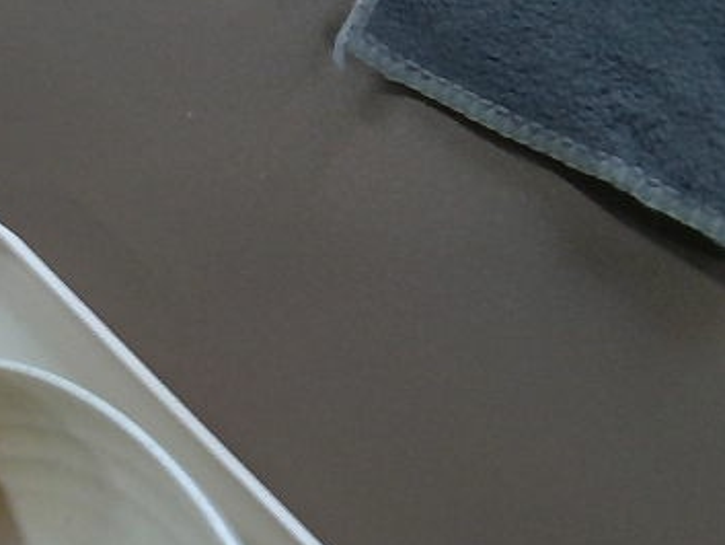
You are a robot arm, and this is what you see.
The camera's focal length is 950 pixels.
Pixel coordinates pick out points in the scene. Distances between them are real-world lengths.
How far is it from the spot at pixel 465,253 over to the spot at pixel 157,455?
Straight line: 3.6 in.
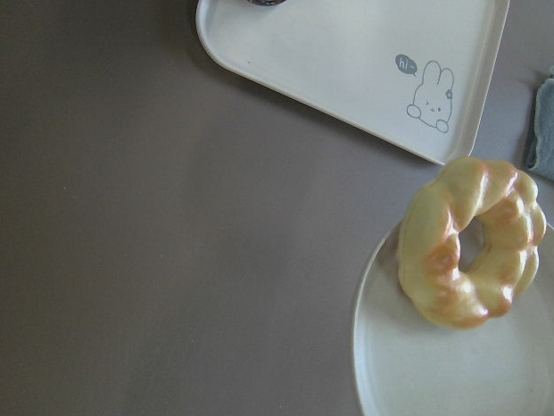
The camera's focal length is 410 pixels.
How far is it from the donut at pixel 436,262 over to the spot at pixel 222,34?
Straight line: 9.0 in.
